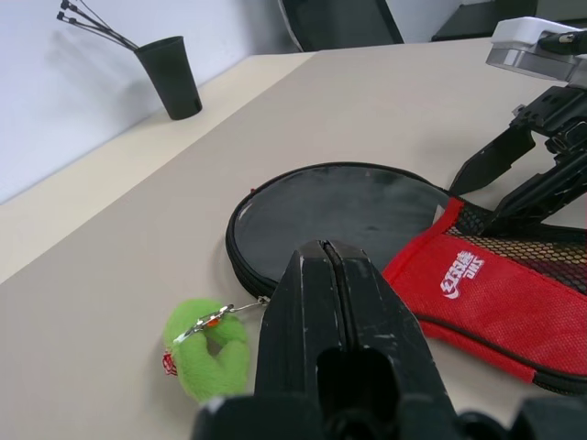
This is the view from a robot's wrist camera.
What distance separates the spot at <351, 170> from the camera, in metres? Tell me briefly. The spot at <351, 170> is at a depth of 0.352 m.
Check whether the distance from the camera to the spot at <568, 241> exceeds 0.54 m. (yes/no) No
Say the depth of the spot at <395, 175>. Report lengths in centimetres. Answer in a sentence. Looking through the camera, the spot at <395, 175> is about 33.2 cm away.
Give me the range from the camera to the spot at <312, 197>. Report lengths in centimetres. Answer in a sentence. The spot at <312, 197> appears at a camera distance of 32.8 cm.
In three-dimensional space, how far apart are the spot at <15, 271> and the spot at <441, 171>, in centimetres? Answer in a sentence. The direct distance between the spot at <15, 271> and the spot at <441, 171> works out to 47.0 cm.
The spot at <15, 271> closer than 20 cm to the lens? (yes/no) No
